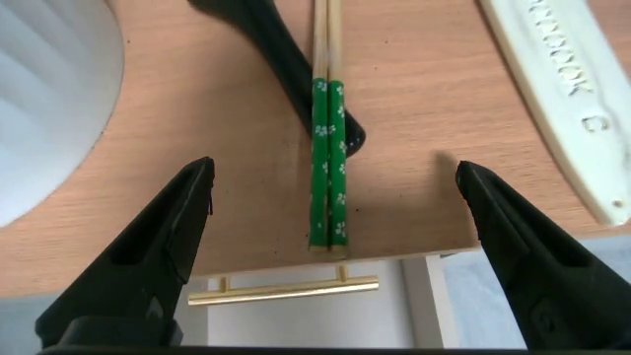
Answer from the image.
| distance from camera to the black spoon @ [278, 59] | 15.9 centimeters |
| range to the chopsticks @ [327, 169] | 13.8 centimeters |
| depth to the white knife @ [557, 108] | 14.6 centimeters |
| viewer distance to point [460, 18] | 17.9 centimeters |
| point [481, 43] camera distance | 17.2 centimeters |
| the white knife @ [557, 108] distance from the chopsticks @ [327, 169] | 10.9 centimeters |
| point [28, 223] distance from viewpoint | 14.2 centimeters |
